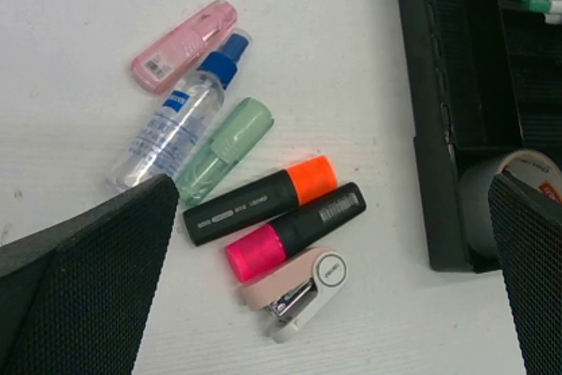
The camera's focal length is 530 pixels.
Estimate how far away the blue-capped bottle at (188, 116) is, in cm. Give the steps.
True size ≈ 2.9 cm
Edge pixels: (166, 100), (204, 127)
Size in pixels = √((204 − 166)² + (127 − 100)²) = 47 px
Depth = focal length × true size ÷ size in pixels = 530 × 2.9 ÷ 47 = 32.7 cm
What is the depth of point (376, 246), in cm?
39.1
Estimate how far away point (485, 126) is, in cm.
45.0
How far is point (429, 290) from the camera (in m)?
0.402
